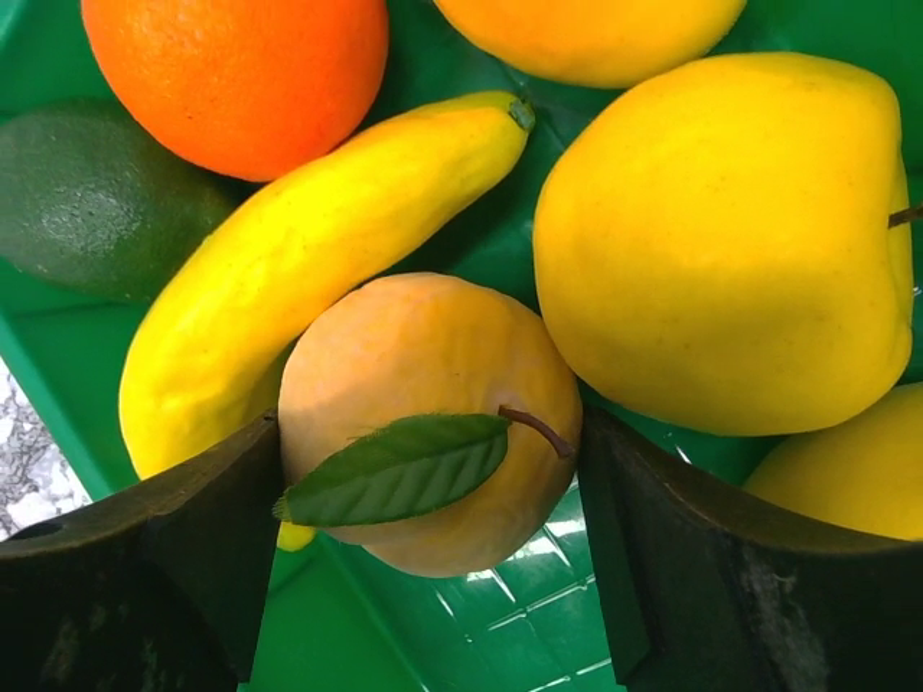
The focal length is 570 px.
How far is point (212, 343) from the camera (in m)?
0.138
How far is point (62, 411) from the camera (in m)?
0.177
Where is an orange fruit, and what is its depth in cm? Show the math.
Pixel: (248, 87)
Edges: (113, 90), (377, 90)
Size in the image = 377 - 113 = 264 px
Real size ≈ 6.6 cm
Distance from the camera = focal length * real size / size in the image = 570 * 6.6 / 264 = 14.2 cm
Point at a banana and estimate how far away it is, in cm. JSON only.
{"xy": [338, 219], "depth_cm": 12.8}
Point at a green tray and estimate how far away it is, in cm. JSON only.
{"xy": [351, 626], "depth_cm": 20.9}
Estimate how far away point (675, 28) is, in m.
0.119
